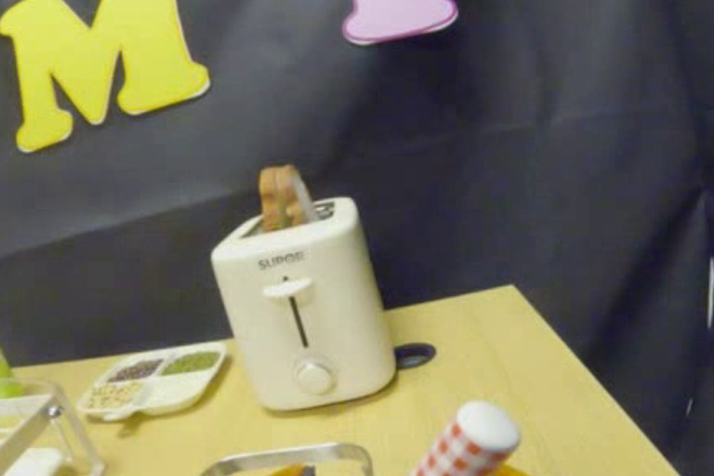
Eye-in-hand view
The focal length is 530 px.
The real-world width of the white toaster is close to 11.5 centimetres.
The vector from the small sectioned tray located at (154,382) to the white toaster located at (292,270) has a length of 24.4 centimetres.
Seen from the camera, the white toaster lies at a depth of 37.4 centimetres.
